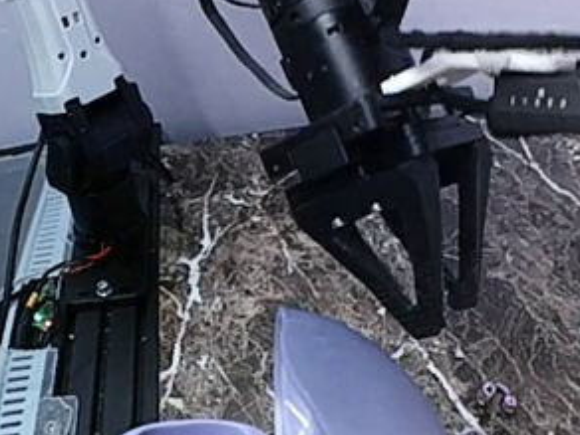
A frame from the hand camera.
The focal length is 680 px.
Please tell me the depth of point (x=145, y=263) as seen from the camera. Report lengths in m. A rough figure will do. 0.57
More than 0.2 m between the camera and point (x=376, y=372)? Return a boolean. False
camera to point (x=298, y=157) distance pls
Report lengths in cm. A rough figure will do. 28
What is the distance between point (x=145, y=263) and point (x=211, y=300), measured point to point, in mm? 74
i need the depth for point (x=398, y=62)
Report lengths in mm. 282
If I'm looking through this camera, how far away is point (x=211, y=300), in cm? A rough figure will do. 54
